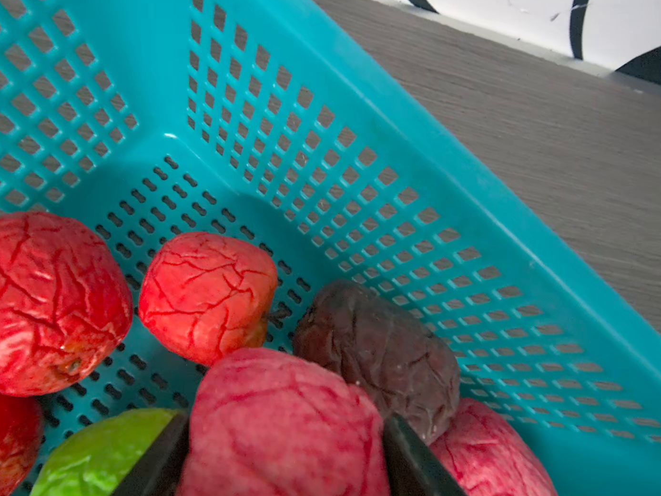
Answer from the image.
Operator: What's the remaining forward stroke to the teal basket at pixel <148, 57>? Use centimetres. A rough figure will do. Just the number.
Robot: 11
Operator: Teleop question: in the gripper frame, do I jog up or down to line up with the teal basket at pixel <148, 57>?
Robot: up
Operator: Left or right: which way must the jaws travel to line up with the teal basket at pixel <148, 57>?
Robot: left
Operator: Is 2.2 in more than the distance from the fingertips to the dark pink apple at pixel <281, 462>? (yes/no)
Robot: Yes.
